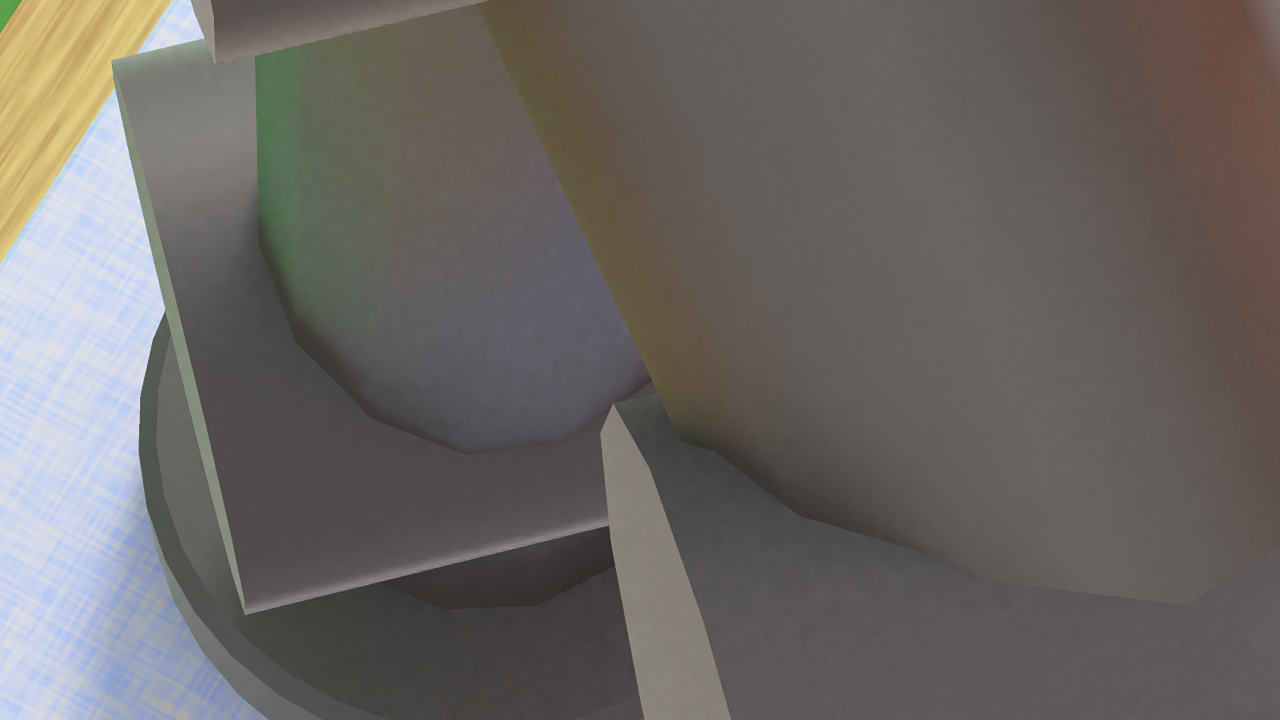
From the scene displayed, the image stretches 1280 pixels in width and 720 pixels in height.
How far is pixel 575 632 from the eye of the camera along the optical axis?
1.148m

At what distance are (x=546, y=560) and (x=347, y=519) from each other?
90 mm

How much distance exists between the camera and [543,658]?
114.6cm

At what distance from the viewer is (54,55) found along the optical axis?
85.05 inches

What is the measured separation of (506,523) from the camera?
1.060m

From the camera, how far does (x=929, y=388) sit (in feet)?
1.937

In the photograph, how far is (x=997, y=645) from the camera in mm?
595

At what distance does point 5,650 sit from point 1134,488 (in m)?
0.620

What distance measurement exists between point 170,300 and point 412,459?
0.203 ft

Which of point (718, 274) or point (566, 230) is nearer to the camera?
point (718, 274)

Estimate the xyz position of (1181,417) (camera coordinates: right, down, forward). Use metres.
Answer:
(0.057, 0.006, 0.593)

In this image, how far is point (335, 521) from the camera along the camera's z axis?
1.044 meters

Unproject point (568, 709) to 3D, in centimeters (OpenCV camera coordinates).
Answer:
(-1.5, 7.1, 114.2)

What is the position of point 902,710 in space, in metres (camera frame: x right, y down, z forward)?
(0.028, 0.037, 0.592)

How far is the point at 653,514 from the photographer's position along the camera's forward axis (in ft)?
2.037

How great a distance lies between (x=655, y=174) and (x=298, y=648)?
1.851 ft

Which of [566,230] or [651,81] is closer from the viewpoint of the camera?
[651,81]

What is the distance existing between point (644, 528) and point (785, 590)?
1.59 inches

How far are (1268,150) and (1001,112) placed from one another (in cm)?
3.4

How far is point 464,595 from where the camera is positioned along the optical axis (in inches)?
44.94
